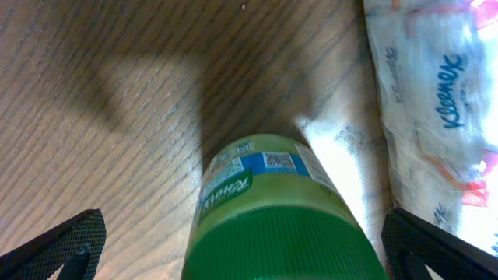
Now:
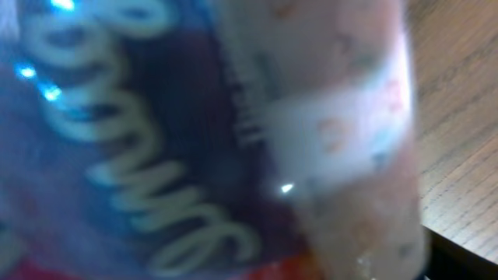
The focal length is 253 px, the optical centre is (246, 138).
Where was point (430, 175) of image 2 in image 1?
out of view
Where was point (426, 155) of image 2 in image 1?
out of view
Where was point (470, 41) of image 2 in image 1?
out of view
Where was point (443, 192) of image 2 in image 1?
out of view
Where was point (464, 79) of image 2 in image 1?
out of view
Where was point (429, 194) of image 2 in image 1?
out of view
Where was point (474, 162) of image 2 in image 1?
out of view
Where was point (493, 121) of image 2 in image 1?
out of view
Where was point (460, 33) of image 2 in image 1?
out of view
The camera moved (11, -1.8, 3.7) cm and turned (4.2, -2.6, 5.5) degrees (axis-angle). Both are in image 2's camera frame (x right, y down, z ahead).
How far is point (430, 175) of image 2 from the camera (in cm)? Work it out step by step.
Match in image 1: out of view, so can't triangulate
Estimated depth ≈ 9.2 cm
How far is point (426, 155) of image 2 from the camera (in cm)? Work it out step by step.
Match in image 1: out of view, so can't triangulate
Estimated depth ≈ 9.0 cm
